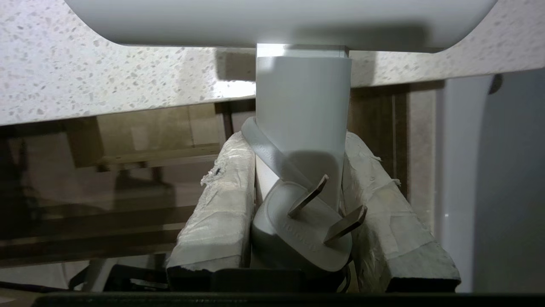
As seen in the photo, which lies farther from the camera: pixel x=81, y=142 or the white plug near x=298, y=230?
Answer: Pixel x=81, y=142.
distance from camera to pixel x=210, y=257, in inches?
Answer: 2.9 inches.
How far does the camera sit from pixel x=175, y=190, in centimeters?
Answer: 84.3 centimeters.
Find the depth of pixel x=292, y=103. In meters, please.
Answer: 0.104 meters.
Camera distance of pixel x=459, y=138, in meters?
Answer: 0.469 meters.
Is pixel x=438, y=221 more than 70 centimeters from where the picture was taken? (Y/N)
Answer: N.
